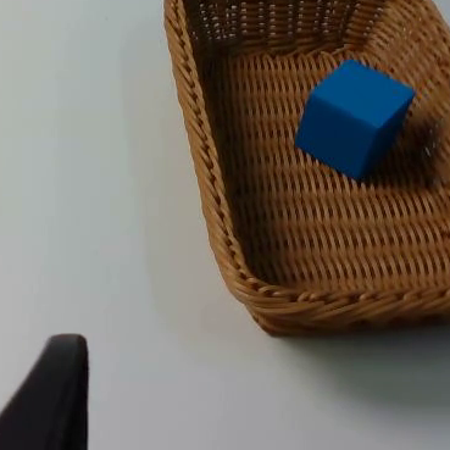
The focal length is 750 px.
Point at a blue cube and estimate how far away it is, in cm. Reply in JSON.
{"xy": [356, 109], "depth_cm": 48.4}
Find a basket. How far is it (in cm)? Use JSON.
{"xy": [323, 251], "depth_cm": 47.7}
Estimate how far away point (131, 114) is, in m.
0.564
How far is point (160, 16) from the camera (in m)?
0.644
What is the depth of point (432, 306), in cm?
39.5
